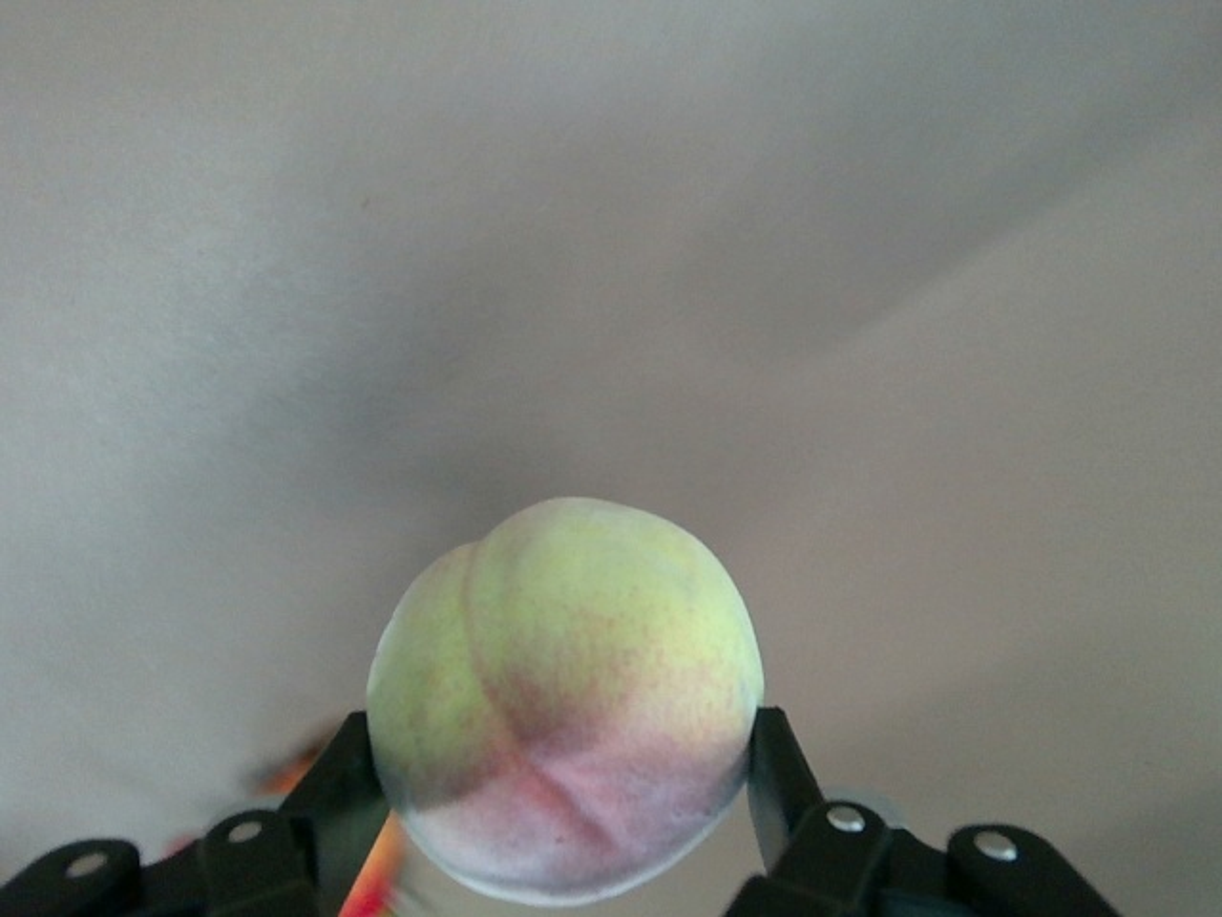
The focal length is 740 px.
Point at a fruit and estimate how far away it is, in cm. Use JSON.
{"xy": [566, 677], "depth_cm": 12.3}
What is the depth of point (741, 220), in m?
0.270
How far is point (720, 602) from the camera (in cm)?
13.7
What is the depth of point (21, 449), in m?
0.307
